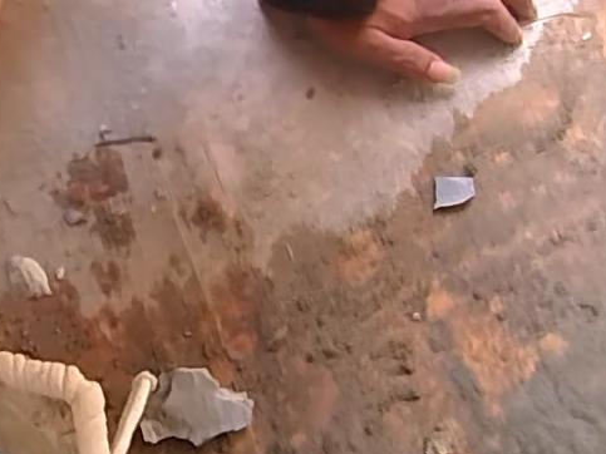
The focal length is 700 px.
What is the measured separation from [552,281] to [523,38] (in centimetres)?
17.0

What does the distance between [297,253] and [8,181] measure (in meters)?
0.20

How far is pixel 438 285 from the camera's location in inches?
17.76

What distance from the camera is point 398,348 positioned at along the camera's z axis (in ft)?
1.46

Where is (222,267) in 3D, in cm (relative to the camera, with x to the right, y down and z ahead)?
(-5.1, 2.6, 45.1)

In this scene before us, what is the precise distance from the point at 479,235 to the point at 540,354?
0.08m

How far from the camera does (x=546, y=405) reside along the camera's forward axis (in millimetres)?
438

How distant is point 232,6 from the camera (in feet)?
1.61

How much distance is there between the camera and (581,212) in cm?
46.0

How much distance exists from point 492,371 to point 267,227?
0.17 metres

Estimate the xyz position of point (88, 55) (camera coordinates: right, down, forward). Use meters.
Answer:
(-0.149, -0.119, 0.483)

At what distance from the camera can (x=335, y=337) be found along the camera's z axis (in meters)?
0.44

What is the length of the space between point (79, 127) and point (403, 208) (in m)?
0.22

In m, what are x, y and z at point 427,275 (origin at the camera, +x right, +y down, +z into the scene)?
(0.080, 0.031, 0.452)

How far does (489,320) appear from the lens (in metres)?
0.45

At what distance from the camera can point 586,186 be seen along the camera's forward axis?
0.46m

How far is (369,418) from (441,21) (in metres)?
0.26

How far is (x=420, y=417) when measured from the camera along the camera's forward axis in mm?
434
